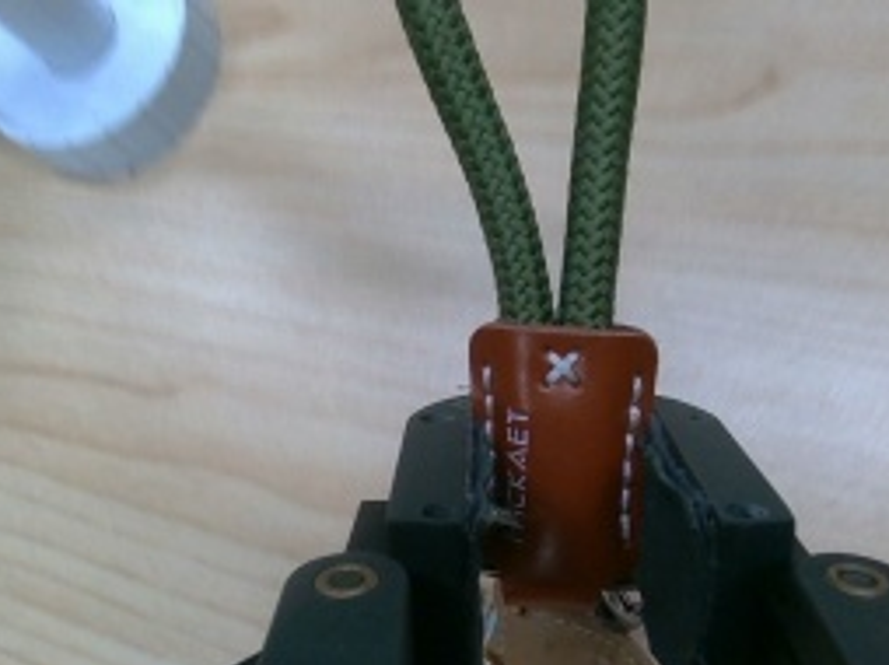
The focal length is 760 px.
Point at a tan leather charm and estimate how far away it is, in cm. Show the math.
Pixel: (561, 376)
Opposite edges: (563, 327), (563, 603)
Size in pixels = 603 − 327 = 276 px
Physical size ≈ 3.4 cm
Depth = focal length × physical size ÷ size in pixels = 760 × 3.4 ÷ 276 = 9.4 cm
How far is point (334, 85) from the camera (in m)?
0.18
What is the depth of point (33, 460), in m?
0.18
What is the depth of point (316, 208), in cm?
17.9
